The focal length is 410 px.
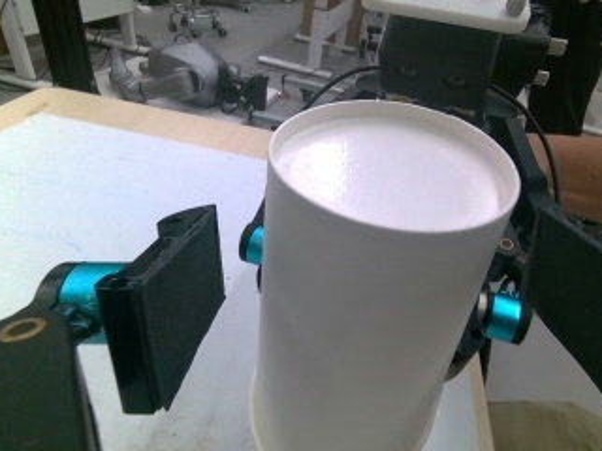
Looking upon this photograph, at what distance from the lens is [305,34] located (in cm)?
327.0

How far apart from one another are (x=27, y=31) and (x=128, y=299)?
2314mm

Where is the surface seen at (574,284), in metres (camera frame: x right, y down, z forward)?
(0.056, 0.012, 0.079)

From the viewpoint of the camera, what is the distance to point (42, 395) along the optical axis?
0.053 meters

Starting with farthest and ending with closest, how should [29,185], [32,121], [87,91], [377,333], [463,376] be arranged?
[87,91], [32,121], [29,185], [463,376], [377,333]

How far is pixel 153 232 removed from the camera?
372 mm

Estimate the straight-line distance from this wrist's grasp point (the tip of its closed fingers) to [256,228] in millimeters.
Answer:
57

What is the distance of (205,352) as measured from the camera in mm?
282

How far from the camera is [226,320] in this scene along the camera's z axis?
0.305 meters

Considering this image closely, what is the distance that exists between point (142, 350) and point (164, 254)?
0.059 ft

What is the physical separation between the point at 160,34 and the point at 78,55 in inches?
74.77

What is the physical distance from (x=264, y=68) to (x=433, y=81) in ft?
8.663

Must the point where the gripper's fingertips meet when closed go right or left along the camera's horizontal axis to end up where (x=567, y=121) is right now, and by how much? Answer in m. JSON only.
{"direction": "right", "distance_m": 0.765}

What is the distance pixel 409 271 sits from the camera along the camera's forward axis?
72 mm

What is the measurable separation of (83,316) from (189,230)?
0.026 m

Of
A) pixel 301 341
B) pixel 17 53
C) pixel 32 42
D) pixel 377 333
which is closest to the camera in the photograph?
pixel 377 333

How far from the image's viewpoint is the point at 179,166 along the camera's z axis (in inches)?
18.10

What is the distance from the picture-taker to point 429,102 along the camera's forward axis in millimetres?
162

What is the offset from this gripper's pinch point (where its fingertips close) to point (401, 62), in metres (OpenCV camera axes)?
(0.018, -0.068, 0.036)

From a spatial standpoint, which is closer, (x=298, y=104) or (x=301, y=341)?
(x=301, y=341)

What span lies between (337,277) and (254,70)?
2678 millimetres

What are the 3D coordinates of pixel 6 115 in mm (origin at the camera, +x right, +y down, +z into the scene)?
(-356, -134, 526)

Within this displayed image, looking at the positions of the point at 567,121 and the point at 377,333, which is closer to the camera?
the point at 377,333

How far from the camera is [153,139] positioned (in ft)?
1.629

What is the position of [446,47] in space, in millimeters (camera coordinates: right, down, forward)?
(51, -62, 137)

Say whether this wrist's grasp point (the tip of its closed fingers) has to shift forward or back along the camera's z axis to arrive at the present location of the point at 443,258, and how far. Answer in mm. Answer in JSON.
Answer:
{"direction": "back", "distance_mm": 41}

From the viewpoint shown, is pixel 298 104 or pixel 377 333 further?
pixel 298 104
